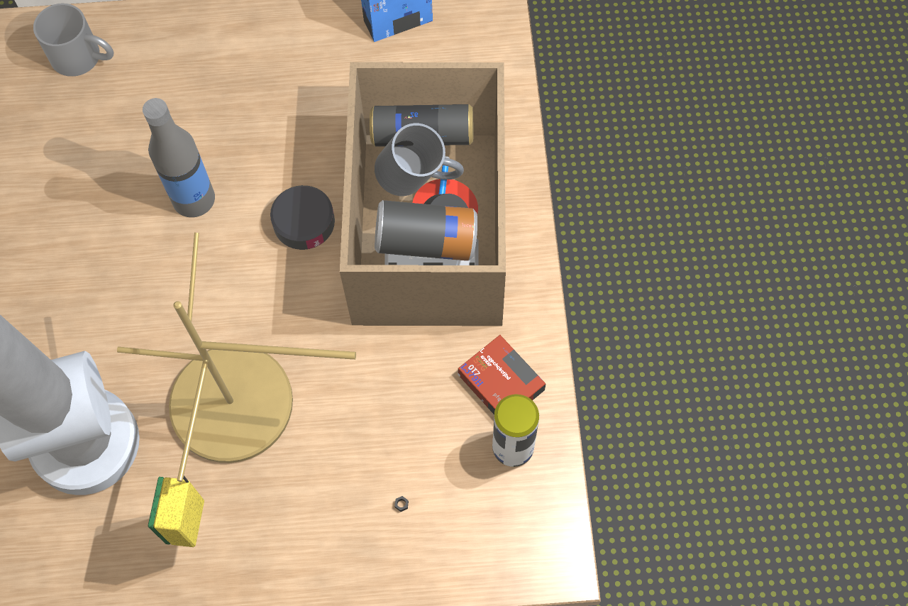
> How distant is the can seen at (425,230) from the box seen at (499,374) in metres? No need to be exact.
0.2 m.
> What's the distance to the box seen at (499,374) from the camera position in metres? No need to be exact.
1.6 m.
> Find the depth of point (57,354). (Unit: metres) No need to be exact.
1.6 m.
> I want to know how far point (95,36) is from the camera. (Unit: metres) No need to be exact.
1.7 m.
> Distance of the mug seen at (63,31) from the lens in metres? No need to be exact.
1.8 m.
